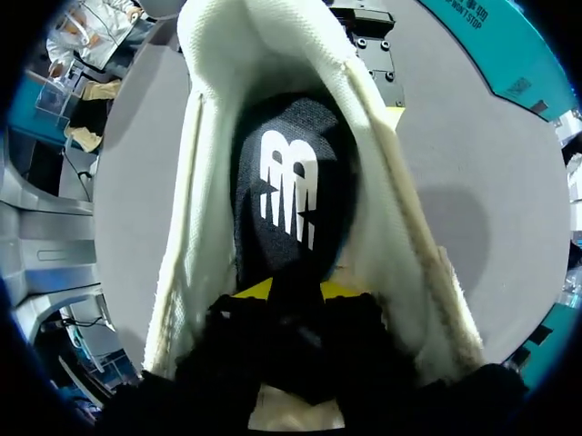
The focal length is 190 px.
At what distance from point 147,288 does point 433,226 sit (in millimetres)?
287

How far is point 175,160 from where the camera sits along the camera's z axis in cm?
16.0

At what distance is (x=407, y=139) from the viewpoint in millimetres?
127

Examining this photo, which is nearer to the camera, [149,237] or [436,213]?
[436,213]

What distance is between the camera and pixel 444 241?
11.7 cm

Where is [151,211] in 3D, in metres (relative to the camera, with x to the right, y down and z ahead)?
(-0.151, 0.002, 0.162)

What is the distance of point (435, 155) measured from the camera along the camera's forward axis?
122 mm

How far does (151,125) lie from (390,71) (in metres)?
0.25

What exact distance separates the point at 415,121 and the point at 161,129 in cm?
25.8

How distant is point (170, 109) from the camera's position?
0.555 feet

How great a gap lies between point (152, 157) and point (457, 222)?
305 millimetres

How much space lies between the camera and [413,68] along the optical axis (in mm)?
128

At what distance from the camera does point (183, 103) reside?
166 mm

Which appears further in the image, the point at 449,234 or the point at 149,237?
the point at 149,237

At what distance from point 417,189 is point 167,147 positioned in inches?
9.26

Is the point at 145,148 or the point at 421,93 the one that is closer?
the point at 421,93

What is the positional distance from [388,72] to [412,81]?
94mm

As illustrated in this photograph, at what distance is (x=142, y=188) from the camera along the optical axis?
0.17 metres

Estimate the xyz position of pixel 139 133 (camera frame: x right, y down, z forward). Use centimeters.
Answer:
(-20.4, -9.8, 17.7)

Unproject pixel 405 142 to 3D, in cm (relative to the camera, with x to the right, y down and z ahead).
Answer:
(8.6, -5.3, 12.8)

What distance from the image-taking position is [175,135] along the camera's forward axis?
0.534ft
